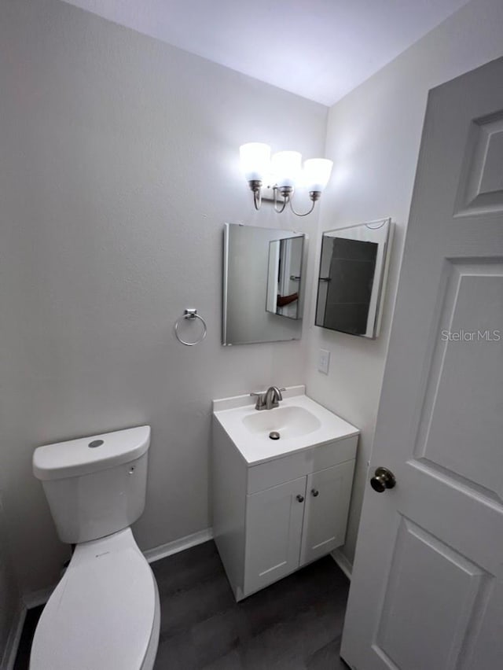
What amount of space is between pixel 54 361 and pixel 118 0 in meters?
1.31

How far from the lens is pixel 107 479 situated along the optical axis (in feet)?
3.74

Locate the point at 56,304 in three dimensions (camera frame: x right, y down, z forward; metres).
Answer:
(-0.78, -0.12, 1.10)

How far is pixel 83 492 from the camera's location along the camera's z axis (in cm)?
111

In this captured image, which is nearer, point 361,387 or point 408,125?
point 408,125

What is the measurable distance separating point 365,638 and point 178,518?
991 mm

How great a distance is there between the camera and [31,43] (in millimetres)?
932

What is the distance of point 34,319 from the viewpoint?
108 centimetres

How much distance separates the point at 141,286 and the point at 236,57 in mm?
1045

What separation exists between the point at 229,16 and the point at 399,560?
1.93m

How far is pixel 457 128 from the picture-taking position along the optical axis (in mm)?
661

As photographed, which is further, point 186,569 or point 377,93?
point 186,569

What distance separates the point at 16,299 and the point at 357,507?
182cm

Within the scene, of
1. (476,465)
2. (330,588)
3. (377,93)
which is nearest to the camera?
(476,465)

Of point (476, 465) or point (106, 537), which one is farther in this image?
point (106, 537)

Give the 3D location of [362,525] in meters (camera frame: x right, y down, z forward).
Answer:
(0.40, 0.69, 0.99)

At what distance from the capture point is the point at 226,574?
1.46m

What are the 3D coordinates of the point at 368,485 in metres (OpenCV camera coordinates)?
(0.41, 0.53, 0.97)

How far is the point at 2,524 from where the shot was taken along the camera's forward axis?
1.15 meters

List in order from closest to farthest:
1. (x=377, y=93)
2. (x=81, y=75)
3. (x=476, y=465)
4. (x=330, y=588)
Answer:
1. (x=476, y=465)
2. (x=81, y=75)
3. (x=377, y=93)
4. (x=330, y=588)

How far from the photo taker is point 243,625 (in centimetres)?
125

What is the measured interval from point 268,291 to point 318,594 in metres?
1.57

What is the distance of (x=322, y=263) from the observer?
1.46 meters
